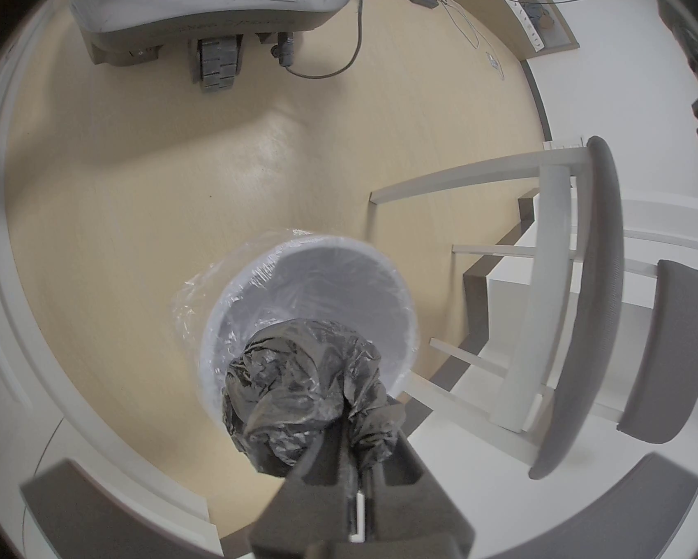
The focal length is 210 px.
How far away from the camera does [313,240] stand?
0.171 meters

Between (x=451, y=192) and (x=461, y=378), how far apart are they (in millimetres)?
648

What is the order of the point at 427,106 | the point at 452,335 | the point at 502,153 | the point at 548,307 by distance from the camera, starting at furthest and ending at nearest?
the point at 502,153 → the point at 452,335 → the point at 427,106 → the point at 548,307

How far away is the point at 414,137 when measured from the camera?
1.757ft

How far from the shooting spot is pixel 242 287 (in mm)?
144

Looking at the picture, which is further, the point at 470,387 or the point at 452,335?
the point at 452,335

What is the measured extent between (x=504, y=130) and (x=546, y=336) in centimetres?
135.9

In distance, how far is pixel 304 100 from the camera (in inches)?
14.40

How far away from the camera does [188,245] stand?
0.988 ft

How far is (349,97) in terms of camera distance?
41.6cm

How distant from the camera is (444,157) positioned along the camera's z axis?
2.008 feet

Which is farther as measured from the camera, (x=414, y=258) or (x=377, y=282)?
(x=414, y=258)

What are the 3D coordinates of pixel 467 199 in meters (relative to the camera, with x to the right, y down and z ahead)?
(0.438, -0.301, 0.702)

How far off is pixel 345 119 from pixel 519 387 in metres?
0.573

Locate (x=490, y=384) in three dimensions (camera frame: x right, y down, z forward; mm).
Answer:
(477, 350, 581)

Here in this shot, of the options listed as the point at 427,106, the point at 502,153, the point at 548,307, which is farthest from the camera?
the point at 502,153

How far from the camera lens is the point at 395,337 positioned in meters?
0.254

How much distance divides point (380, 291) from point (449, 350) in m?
0.541

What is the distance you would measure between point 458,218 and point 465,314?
0.377 m

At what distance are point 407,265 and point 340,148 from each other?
337 millimetres

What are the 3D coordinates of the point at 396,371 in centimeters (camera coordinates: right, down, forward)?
(5.8, 11.3, 24.4)

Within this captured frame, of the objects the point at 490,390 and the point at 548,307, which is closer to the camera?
the point at 548,307

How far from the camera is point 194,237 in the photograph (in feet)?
1.001
